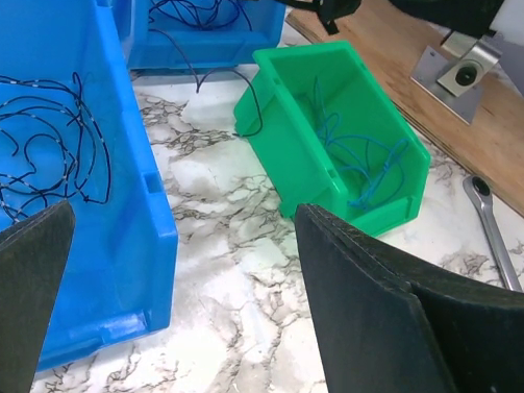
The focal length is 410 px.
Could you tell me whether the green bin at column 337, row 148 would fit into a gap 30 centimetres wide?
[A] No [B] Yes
[B]

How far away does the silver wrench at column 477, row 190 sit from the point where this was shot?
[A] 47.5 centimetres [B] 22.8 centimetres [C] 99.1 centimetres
[A]

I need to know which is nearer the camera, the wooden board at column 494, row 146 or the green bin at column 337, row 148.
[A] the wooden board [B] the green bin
[B]

